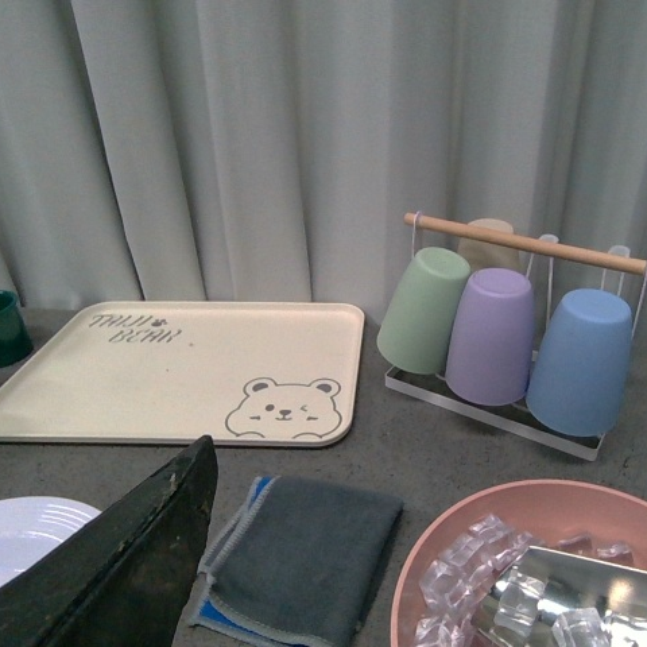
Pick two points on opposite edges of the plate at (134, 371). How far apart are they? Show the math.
Actual span: about 38.6 cm
Opposite edges: (19, 370), (356, 375)
Span in pixels = sqrt((356 - 19)^2 + (375 - 370)^2) = 337 px
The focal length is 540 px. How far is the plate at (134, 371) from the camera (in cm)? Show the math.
Distance from the camera = focal length * actual span / span in pixels = 540 * 38.6 / 337 = 61.9 cm
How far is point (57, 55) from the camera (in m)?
0.560
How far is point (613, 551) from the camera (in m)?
0.323
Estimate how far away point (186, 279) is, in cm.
71.1
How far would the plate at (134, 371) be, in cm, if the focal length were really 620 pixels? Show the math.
Distance from the camera = focal length * actual span / span in pixels = 620 * 38.6 / 337 = 71.0 cm
